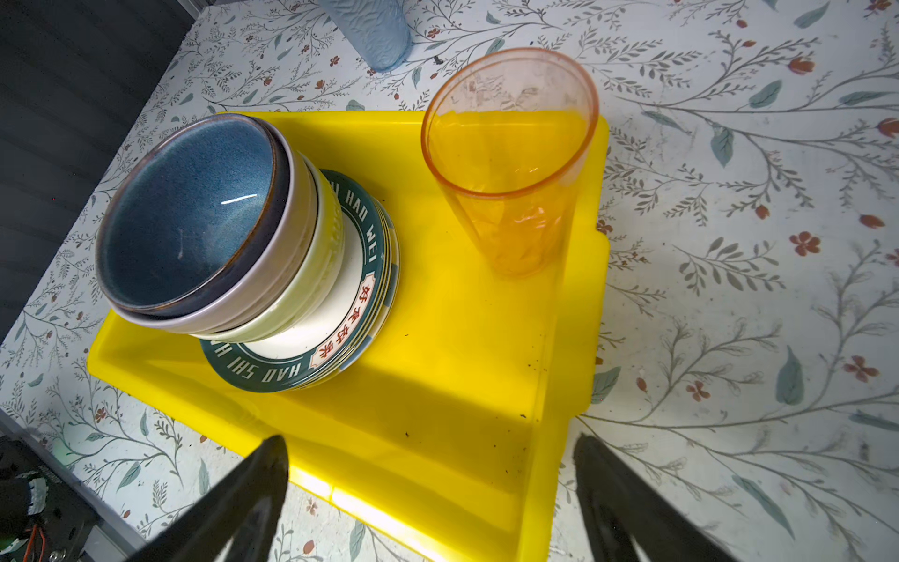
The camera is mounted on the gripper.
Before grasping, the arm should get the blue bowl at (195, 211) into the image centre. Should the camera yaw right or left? left
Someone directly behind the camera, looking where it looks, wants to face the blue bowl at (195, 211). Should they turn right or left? left
